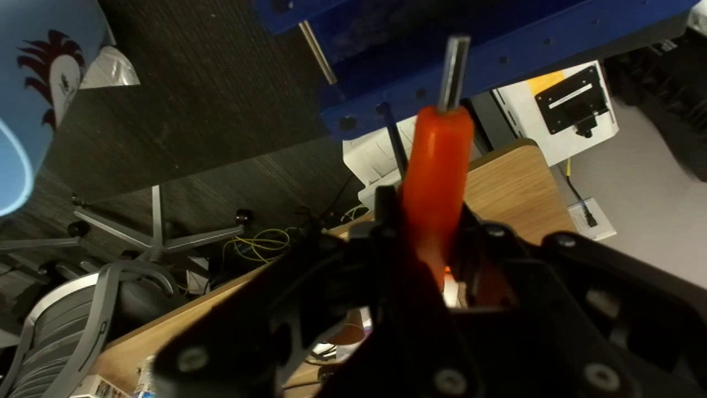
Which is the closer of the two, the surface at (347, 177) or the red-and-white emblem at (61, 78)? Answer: That's the red-and-white emblem at (61, 78).
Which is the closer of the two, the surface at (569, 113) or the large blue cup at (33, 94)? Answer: That's the large blue cup at (33, 94).
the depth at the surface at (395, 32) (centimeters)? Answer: About 26.2 cm.
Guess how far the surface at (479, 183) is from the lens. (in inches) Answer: Around 25.8 in.
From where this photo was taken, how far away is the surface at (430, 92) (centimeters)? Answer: Roughly 21.8 cm from the viewpoint.
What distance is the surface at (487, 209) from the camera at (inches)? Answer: Depth: 27.4 in.
